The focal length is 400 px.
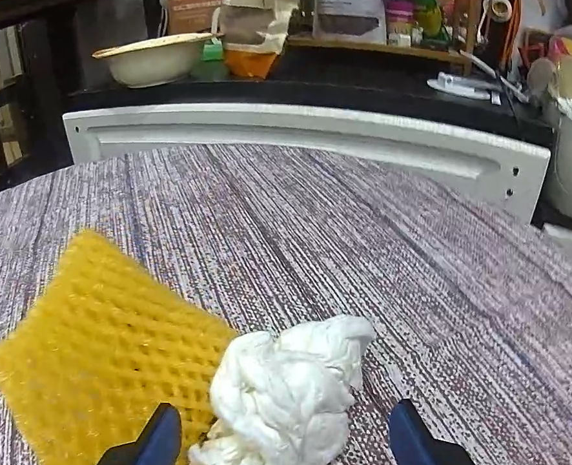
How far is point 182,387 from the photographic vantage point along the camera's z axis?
0.12 metres

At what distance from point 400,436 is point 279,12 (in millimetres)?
540

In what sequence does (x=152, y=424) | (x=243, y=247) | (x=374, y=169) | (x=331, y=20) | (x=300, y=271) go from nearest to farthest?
(x=152, y=424), (x=300, y=271), (x=243, y=247), (x=374, y=169), (x=331, y=20)

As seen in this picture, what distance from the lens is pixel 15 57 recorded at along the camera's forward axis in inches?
38.92

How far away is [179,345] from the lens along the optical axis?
0.431 feet

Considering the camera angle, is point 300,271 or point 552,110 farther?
point 552,110

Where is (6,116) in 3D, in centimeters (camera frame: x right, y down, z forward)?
(-90.5, -42.9, 103.3)

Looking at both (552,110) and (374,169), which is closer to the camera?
(374,169)

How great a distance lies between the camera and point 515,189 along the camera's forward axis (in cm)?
45.6

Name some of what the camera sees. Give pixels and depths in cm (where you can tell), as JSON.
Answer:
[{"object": "yellow foam net", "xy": [104, 357]}, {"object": "white cabinet", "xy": [306, 127], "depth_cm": 50.7}, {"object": "purple woven cloth", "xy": [350, 273], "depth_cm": 22.6}, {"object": "crumpled white tissue wad", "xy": [279, 409], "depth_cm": 10.7}]

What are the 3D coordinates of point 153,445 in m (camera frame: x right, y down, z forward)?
(-0.033, 0.051, 0.083)

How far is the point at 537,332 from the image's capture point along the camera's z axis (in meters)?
0.18

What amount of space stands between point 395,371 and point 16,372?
15.1 centimetres

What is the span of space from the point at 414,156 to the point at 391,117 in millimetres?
57

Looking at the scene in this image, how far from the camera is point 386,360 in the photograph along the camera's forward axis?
17.2 centimetres

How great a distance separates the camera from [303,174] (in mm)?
337

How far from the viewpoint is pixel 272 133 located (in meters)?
0.53

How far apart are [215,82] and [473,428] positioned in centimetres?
52.8
